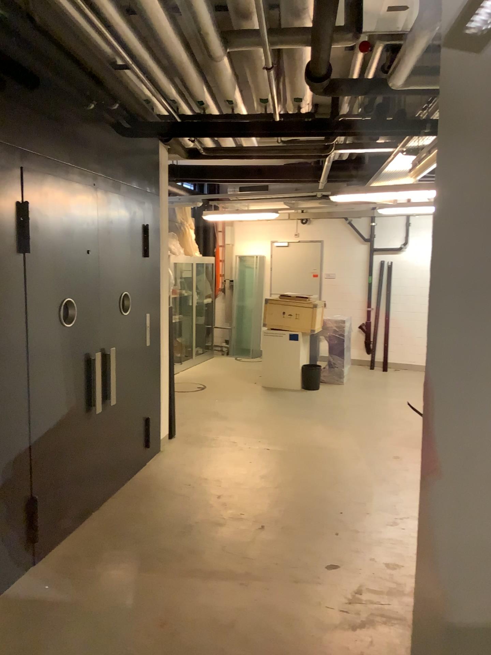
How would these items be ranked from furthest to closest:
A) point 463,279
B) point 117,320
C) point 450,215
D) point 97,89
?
point 117,320, point 97,89, point 450,215, point 463,279

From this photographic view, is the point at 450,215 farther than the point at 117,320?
No

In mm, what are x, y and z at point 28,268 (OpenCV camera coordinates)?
(-998, -238, 2512)

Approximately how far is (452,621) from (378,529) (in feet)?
11.0

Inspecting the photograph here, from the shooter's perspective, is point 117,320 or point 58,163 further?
point 117,320

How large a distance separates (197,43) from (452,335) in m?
2.56

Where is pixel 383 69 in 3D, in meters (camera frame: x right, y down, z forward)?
(0.62, -1.12, 2.43)

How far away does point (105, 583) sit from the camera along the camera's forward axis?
10.4 ft

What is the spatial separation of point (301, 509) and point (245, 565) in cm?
87

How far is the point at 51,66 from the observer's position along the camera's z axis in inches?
92.9

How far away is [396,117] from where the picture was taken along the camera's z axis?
223cm

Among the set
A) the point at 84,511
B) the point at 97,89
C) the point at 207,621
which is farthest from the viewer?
the point at 84,511

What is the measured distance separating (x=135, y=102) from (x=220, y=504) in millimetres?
3030

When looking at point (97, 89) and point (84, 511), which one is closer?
point (97, 89)

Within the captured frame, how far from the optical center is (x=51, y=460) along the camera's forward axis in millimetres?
3553

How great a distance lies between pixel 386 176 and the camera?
7.40 ft

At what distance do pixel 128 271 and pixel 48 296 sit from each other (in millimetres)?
2034

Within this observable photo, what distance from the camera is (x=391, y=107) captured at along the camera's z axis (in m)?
2.25

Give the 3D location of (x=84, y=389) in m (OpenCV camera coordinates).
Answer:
(-1.19, 0.51, 4.06)

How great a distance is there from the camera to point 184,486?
4.54 metres

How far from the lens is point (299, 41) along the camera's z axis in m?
2.69

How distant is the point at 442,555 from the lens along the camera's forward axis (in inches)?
33.0

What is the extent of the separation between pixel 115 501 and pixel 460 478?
3.91 metres
